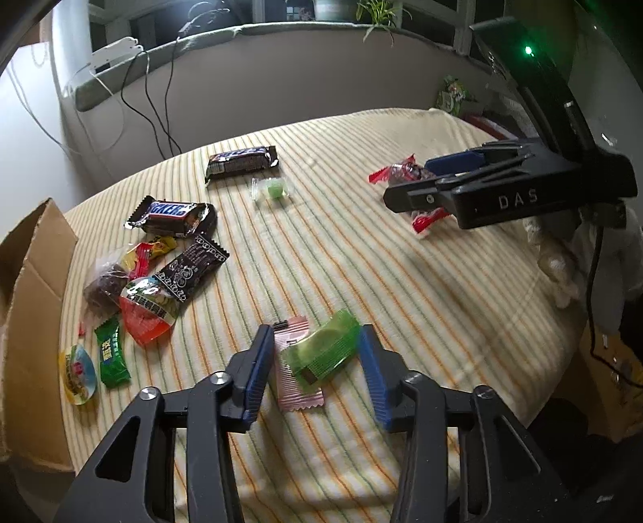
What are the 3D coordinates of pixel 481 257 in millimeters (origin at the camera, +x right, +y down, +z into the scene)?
(128, -7, 161)

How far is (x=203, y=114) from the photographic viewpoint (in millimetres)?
472

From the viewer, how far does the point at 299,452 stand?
90mm

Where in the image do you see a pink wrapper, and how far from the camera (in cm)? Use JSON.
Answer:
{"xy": [289, 392], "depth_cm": 10.7}

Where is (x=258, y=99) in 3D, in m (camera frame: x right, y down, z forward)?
(-0.145, -0.420, 0.507)

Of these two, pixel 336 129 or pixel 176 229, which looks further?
pixel 336 129

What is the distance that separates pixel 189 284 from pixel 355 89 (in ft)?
2.37

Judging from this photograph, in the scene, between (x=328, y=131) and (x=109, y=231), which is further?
(x=328, y=131)

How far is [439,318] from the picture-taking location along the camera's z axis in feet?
0.43

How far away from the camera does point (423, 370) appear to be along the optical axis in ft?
0.37

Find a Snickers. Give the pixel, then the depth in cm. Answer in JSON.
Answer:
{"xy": [173, 213], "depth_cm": 16.7}

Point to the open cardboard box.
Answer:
(28,322)

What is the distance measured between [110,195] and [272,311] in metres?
0.28

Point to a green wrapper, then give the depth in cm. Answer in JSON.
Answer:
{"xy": [326, 354], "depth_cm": 11.5}

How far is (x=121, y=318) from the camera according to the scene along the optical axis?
0.13 meters

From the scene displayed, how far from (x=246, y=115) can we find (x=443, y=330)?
0.63 metres

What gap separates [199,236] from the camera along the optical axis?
0.16 meters

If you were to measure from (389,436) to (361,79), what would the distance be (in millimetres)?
797

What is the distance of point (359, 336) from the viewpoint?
0.11 m

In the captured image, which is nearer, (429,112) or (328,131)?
(328,131)

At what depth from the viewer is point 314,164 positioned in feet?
0.78
